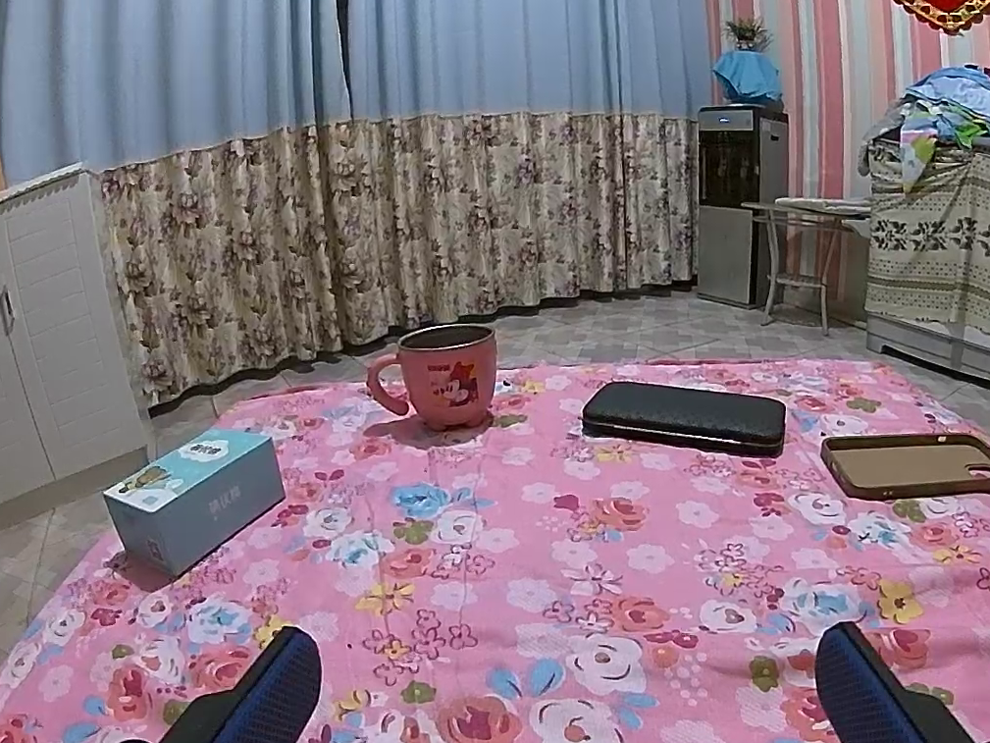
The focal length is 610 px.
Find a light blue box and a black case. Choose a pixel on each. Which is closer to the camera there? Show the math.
Light blue box: pixel (212, 487), depth ~ 33.0 cm
Black case: pixel (638, 411), depth ~ 46.1 cm
Depths: 33.0 < 46.1
Closer to the camera: light blue box
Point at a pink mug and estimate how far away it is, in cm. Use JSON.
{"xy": [446, 362], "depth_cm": 45.1}
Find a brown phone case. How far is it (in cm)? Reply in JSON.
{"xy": [877, 469], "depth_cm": 39.2}
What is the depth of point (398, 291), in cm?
243.6
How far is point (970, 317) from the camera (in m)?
1.80
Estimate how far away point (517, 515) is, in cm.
36.4
